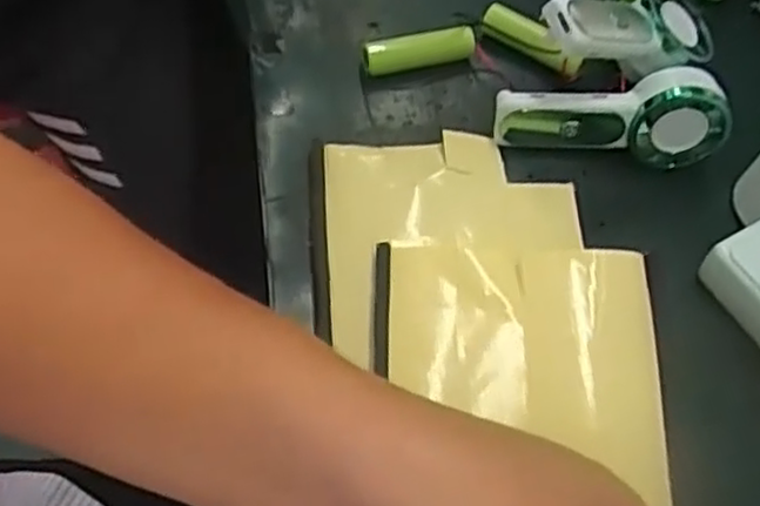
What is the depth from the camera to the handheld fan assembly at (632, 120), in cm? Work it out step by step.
Edge pixels: (496, 143), (731, 112)
Physical span parallel to the image plane ≈ 10.0 cm
Span in pixels = √((731 - 496)² + (143 - 112)²) = 237 px
Focal length ≈ 840 px
Depth = focal length · physical span / span in pixels = 840 · 10.0 / 237 = 35.4 cm
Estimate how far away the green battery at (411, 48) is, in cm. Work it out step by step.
Edge pixels: (363, 61), (475, 41)
Physical span parallel to the image plane ≈ 5.1 cm
Span in pixels = √((475 - 363)² + (61 - 41)²) = 114 px
Depth = focal length · physical span / span in pixels = 840 · 5.1 / 114 = 37.6 cm
